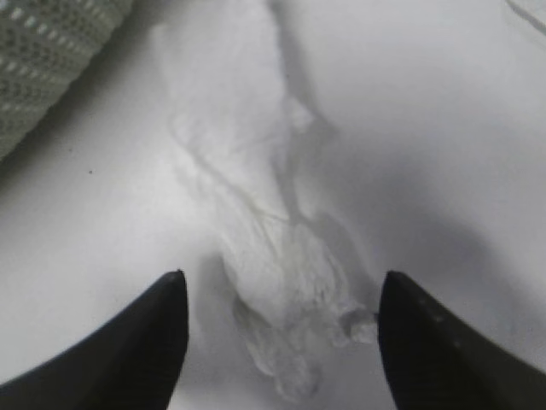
How far is the spot at pixel column 345, row 186 from the pale green basket at column 43, row 59? Around 3.6 inches
distance the long crumpled waste paper wad at column 274, row 247 and the spot at pixel column 467, row 263 Around 2.5 inches
Which is nearer in depth, the spot at pixel column 213, row 295 or the pale green basket at column 43, row 59? The pale green basket at column 43, row 59
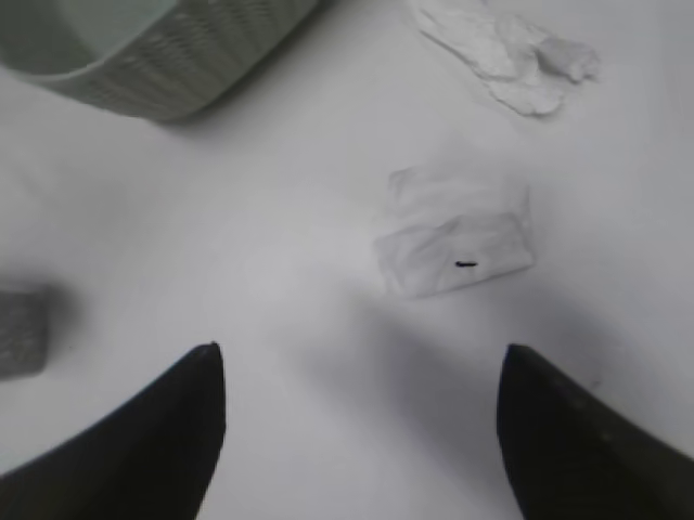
How far is the spot at pixel column 557, row 338 from the blurred grey block at column 21, row 330? Around 9.1 inches
distance the twisted wad at column 508, row 55 and the flat wad at column 455, row 233 Around 3.3 inches
